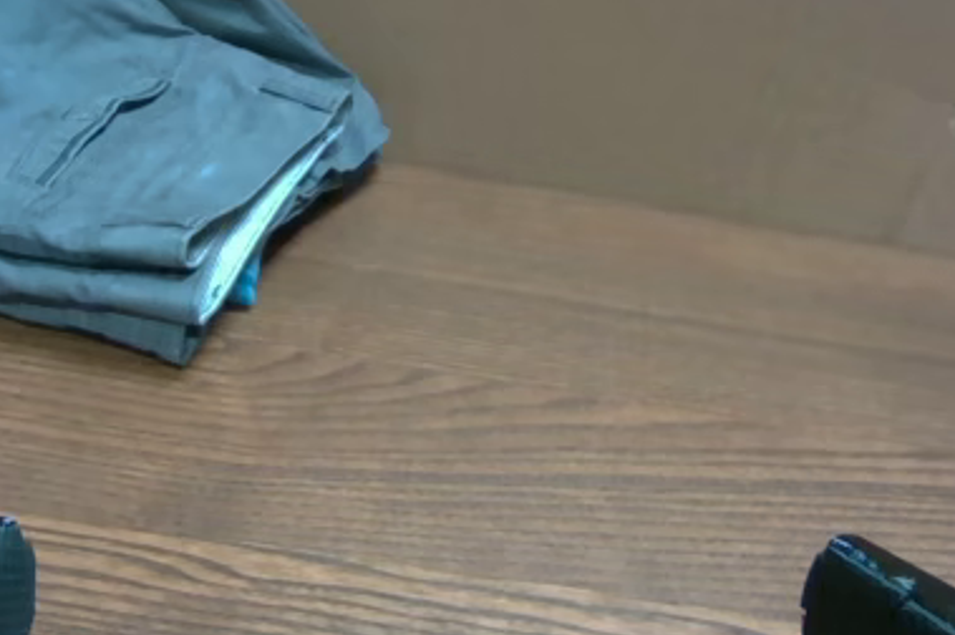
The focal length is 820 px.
- Work out how far the gripper fingertips are from the welt pocket at x=66, y=137.
[A] 62 centimetres [B] 39 centimetres [C] 24 centimetres [D] 98 centimetres
- [B]
